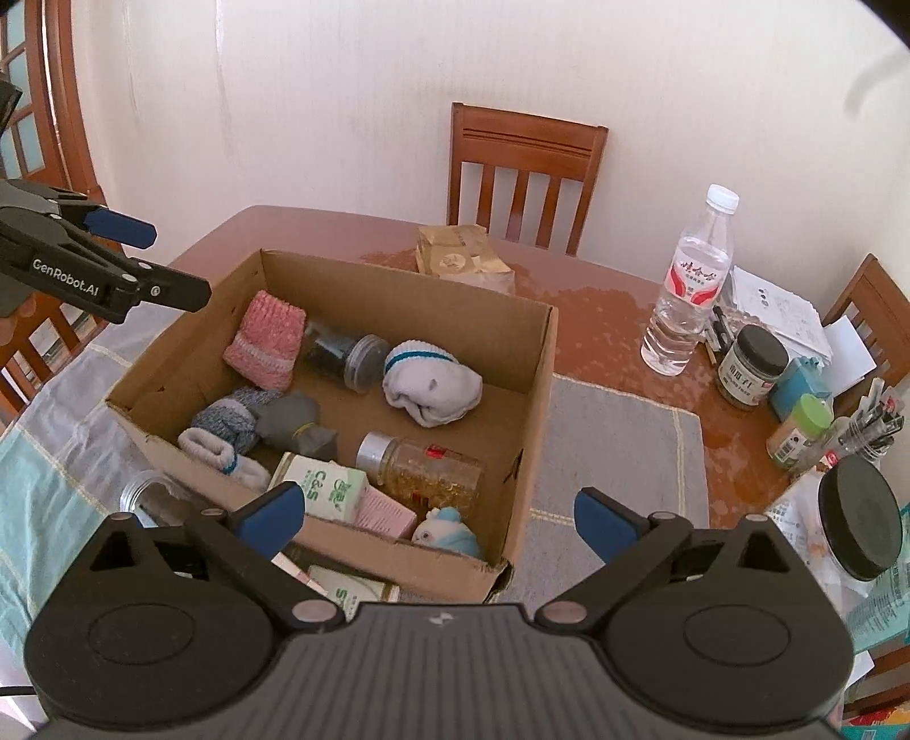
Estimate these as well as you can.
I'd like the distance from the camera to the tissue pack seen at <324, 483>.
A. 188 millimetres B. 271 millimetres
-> B
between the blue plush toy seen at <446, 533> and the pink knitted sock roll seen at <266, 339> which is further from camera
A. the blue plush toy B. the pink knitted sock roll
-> B
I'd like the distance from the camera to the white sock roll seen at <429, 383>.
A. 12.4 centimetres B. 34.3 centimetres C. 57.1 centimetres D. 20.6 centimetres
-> B
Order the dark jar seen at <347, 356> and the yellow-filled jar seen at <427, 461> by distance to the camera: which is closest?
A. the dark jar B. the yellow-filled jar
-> B
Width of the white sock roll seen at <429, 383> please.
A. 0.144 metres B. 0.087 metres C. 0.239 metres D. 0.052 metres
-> B
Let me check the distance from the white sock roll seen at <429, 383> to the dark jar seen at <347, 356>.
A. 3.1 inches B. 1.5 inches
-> A
